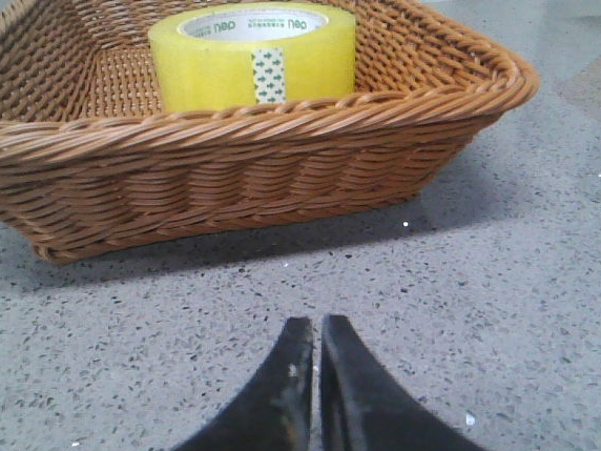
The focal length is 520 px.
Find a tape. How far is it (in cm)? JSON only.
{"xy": [251, 55], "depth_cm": 24.3}
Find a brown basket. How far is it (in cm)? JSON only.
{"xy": [292, 116], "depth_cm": 17.7}
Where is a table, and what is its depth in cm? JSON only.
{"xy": [523, 283], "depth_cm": 20.6}
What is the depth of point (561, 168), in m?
0.28
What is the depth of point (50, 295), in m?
0.20
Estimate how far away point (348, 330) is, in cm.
10.4
